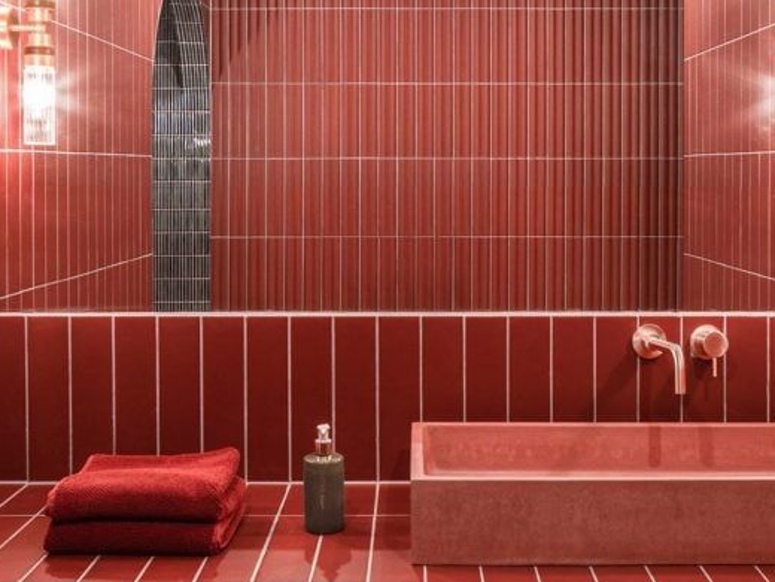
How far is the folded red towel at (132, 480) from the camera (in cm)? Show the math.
Edge pixels: (57, 482), (240, 481)
Actual span: about 28.9 cm
Span in pixels = sqrt((240 - 57)^2 + (482 - 481)^2) = 183 px
Focal length: about 1000 px
Distance from the camera = focal length * actual span / span in pixels = 1000 * 28.9 / 183 = 157.9 cm
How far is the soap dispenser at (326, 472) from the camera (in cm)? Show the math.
Edge pixels: (324, 422), (323, 535)
Actual span: about 18.8 cm
Span in pixels = sqrt((324 - 323)^2 + (535 - 422)^2) = 113 px
Distance from the camera = focal length * actual span / span in pixels = 1000 * 18.8 / 113 = 166.4 cm
